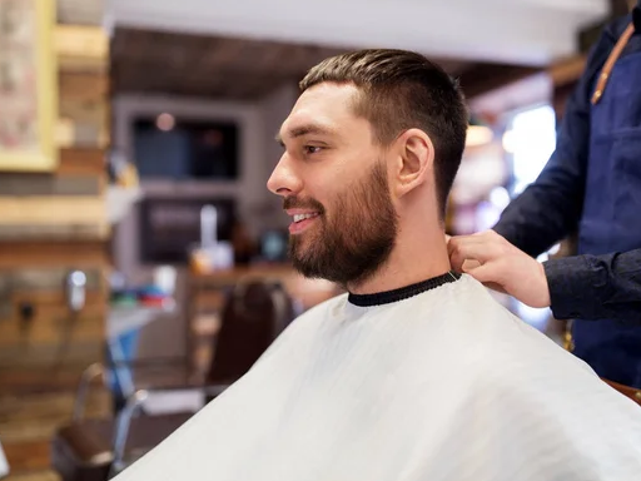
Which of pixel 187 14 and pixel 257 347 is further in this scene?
pixel 187 14

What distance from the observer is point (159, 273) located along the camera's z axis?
4.72 metres

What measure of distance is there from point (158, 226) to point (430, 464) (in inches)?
301

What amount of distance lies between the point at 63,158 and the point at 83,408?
117cm

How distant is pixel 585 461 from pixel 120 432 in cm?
176

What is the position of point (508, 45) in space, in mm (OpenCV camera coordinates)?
(1247, -1288, 4555)

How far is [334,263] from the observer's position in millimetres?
1098

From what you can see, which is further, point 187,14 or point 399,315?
point 187,14

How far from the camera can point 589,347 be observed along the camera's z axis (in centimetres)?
122

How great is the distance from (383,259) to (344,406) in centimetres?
24

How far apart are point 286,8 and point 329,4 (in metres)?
0.27

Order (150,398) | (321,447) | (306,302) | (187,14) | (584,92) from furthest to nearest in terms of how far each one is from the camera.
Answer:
1. (306,302)
2. (150,398)
3. (187,14)
4. (584,92)
5. (321,447)

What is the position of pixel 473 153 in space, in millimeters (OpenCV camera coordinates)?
(1783, -1011, 8017)

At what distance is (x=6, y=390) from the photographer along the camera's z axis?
320 centimetres

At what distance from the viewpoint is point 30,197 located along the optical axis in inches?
126

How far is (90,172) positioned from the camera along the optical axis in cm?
326

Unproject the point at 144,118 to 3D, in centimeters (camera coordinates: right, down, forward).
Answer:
(-208, -144, 828)

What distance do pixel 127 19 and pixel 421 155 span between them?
3.28 m

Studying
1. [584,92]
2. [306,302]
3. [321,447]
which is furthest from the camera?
[306,302]

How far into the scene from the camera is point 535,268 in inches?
41.7

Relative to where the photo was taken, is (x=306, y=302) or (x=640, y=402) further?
(x=306, y=302)

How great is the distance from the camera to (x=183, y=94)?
8.28 meters

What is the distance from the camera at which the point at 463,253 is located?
3.62 ft
